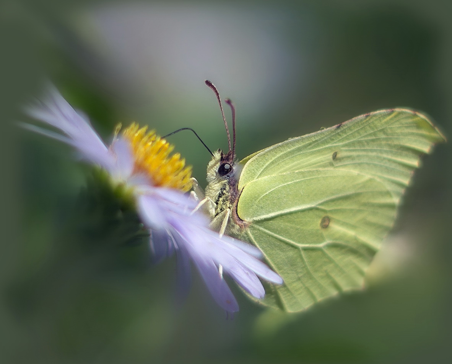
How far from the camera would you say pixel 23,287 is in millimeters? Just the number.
62
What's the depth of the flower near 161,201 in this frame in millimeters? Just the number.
75
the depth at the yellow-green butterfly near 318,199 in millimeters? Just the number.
90
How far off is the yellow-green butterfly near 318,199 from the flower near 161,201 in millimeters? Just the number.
27
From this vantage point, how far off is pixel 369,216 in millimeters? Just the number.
91
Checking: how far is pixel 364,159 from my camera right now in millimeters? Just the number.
90
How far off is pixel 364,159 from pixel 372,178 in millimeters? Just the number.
3
